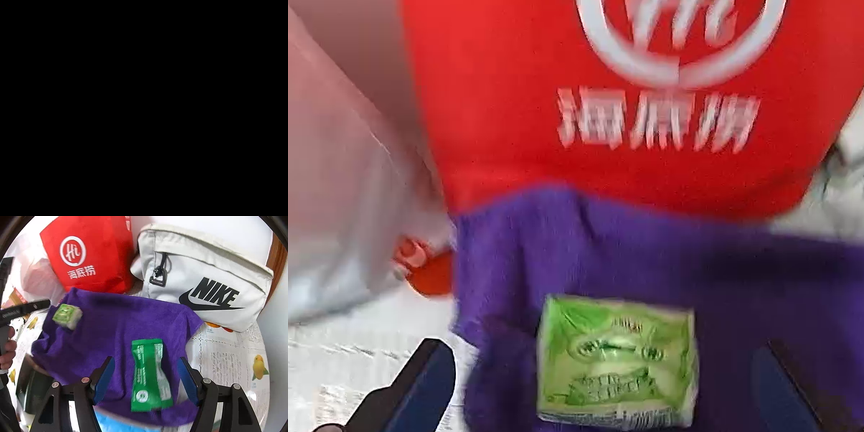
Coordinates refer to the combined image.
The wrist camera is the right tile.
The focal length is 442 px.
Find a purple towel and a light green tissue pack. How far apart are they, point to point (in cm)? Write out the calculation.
Purple towel: pixel (728, 400), depth ≈ 21.1 cm
Light green tissue pack: pixel (619, 363), depth ≈ 18.8 cm
Offset across the image ≈ 6.6 cm
Depth offset = 21.1 - 18.8 = 2.3 cm
Total distance = √(offset across the image² + depth offset²) = √(6.6² + 2.3²) = 7.0 cm
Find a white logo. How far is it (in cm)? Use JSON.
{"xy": [669, 2], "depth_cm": 15.8}
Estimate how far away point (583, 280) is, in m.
0.225
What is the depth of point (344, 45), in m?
0.218
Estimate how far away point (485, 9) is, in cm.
15.5
